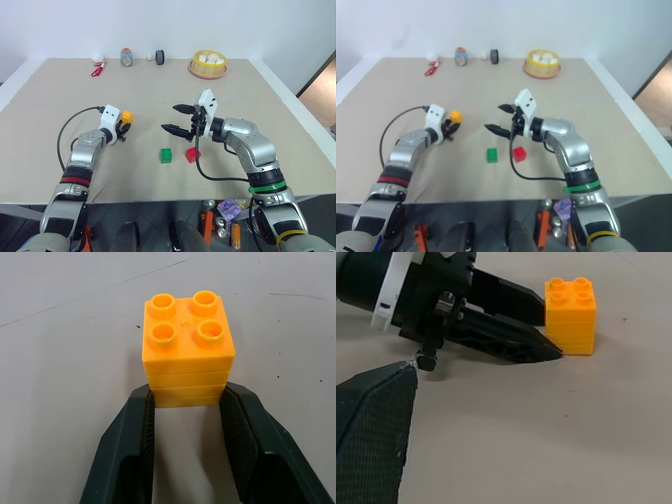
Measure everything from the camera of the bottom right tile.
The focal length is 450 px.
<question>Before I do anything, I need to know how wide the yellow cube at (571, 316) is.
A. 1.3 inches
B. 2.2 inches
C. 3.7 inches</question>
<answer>A. 1.3 inches</answer>
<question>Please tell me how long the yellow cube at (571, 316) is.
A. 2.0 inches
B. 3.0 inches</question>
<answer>A. 2.0 inches</answer>
